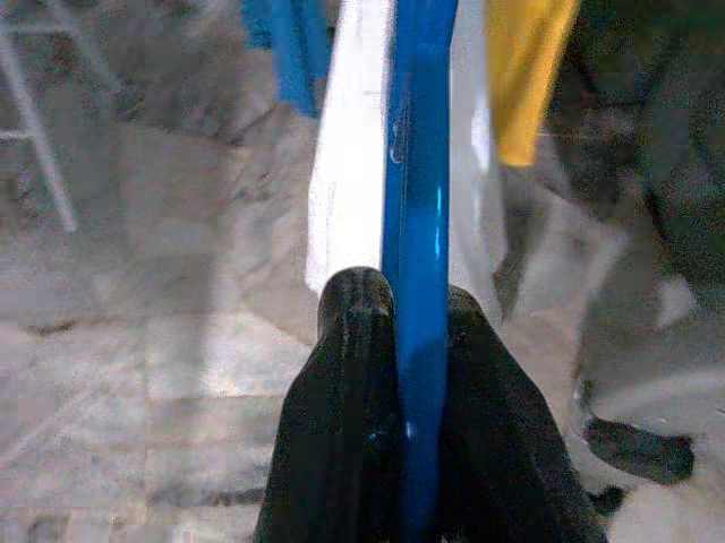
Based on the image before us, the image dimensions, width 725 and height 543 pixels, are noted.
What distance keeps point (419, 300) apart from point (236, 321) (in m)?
0.796

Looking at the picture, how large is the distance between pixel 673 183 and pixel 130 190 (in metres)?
1.071

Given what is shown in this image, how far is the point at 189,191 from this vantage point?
0.946 meters

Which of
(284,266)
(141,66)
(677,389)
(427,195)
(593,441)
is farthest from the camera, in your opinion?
(141,66)

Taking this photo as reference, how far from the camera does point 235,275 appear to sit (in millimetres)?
861

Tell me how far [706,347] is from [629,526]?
22.35 inches

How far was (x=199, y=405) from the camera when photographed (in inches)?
29.37

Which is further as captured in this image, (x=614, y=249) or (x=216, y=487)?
(x=614, y=249)

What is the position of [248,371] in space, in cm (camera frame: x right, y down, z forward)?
(-20.1, 17.2, 77.5)

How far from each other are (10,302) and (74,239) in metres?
0.154

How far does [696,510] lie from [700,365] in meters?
0.612

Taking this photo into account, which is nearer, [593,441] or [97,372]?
[593,441]

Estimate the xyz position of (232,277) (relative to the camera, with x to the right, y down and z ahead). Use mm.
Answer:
(-252, 15, 859)

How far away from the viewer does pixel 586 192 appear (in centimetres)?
98.0

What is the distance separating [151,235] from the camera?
0.897 meters

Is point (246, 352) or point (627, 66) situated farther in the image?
point (627, 66)

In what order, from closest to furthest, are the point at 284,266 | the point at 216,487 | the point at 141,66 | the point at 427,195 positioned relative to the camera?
1. the point at 427,195
2. the point at 216,487
3. the point at 284,266
4. the point at 141,66

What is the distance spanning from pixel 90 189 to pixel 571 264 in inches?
38.62

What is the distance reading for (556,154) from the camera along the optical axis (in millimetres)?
1034

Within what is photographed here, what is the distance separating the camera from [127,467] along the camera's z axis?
698 millimetres

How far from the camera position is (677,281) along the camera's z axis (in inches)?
34.63

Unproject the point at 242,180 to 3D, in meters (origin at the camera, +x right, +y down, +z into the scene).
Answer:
(-0.262, -0.187, 0.964)

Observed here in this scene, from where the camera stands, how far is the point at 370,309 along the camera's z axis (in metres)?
0.072
